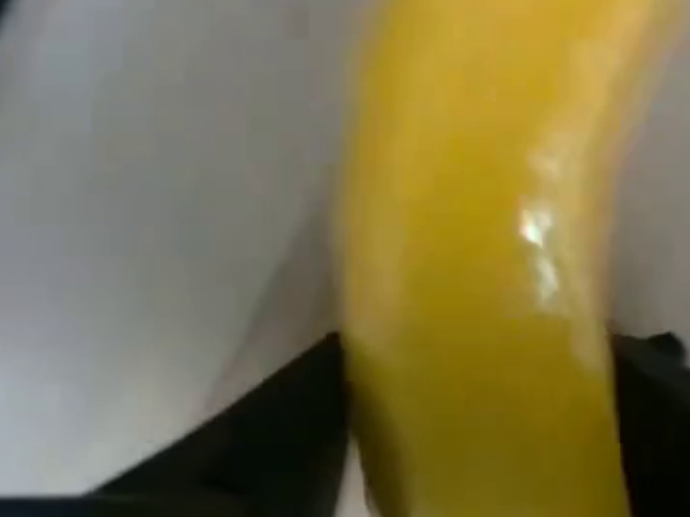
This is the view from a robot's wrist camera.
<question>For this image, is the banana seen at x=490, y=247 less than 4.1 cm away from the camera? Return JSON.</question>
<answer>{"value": false}</answer>
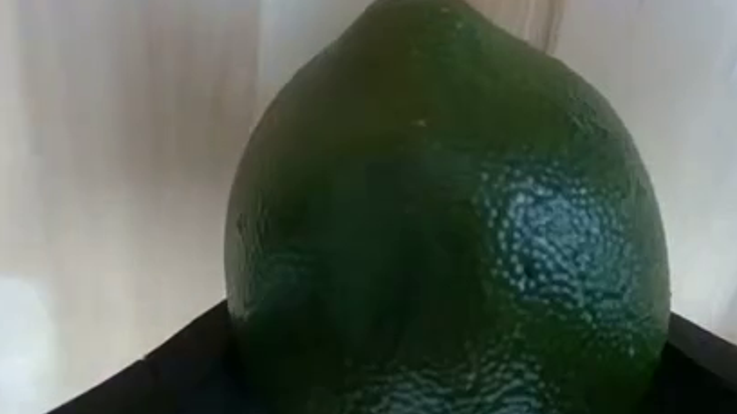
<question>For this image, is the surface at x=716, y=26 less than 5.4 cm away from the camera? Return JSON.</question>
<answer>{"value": false}</answer>
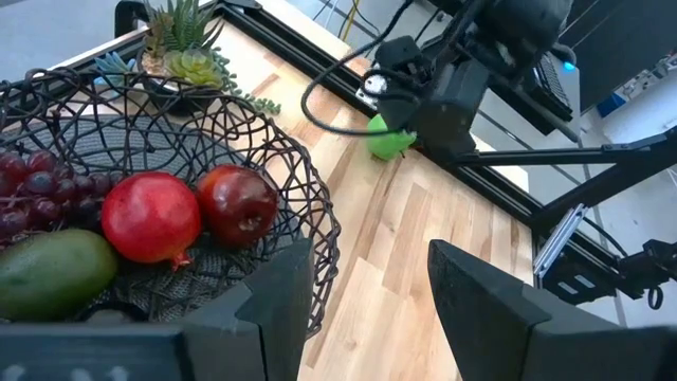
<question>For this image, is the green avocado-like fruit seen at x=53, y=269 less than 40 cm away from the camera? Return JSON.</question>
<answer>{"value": true}</answer>
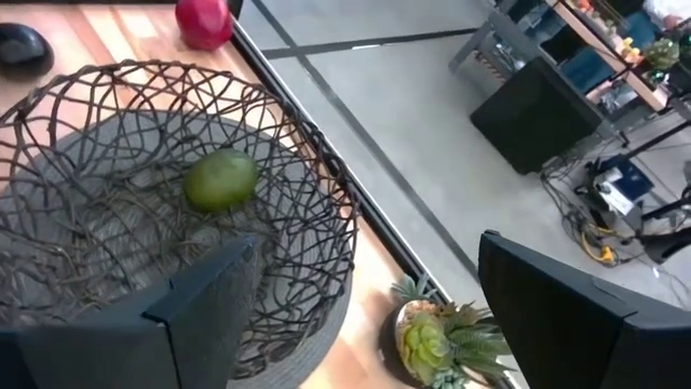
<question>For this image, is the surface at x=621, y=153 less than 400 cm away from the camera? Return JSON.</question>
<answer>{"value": true}</answer>
